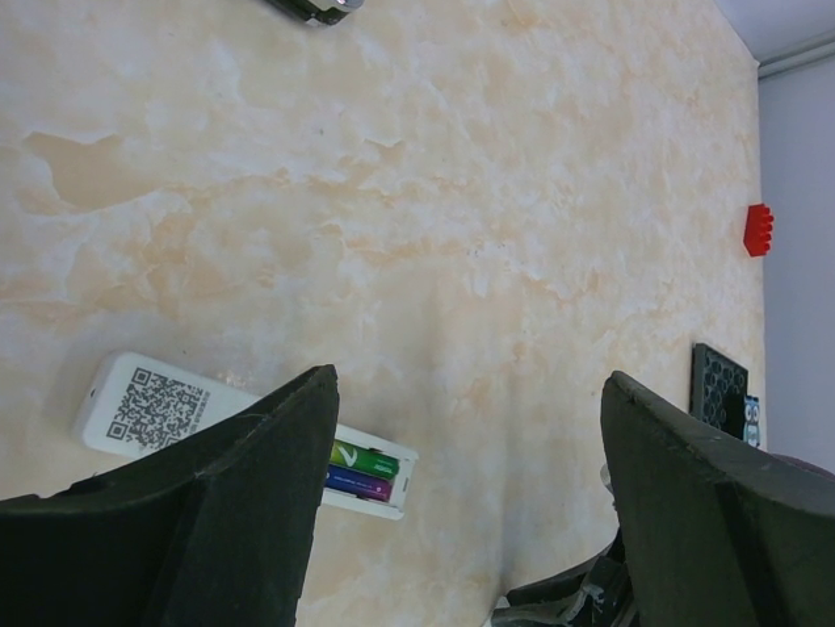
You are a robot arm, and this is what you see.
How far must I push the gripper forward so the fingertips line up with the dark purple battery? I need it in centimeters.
3
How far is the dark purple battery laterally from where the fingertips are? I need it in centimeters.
5 to the left
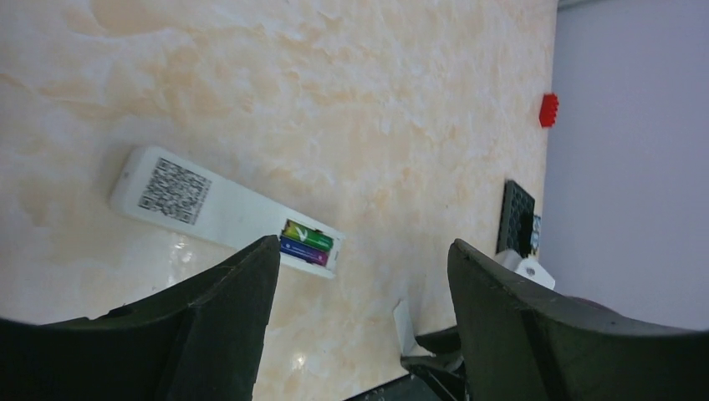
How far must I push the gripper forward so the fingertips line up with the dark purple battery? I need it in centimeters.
5
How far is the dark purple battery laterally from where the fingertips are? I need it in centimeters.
4 to the left
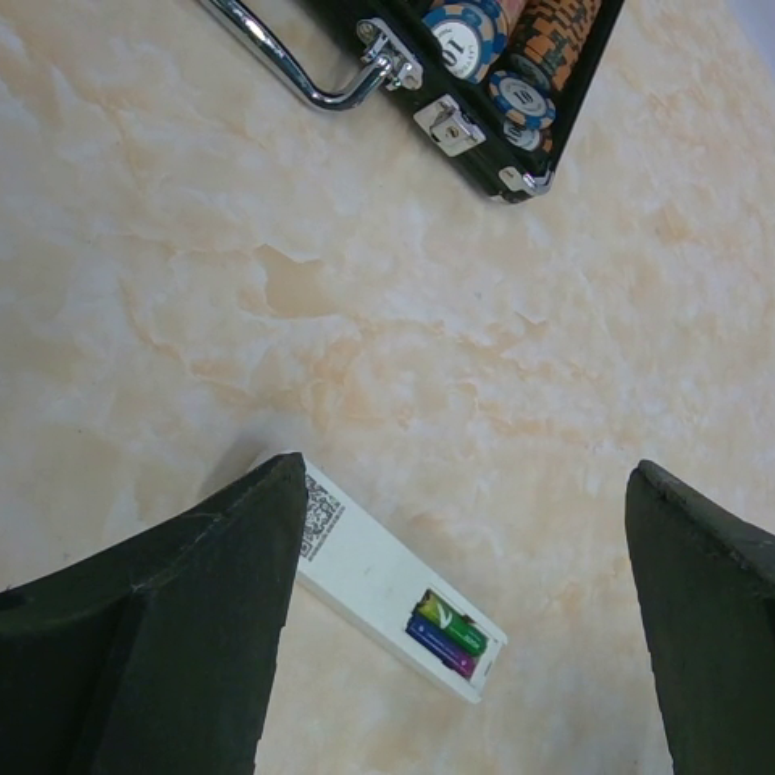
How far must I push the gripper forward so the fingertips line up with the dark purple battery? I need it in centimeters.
3
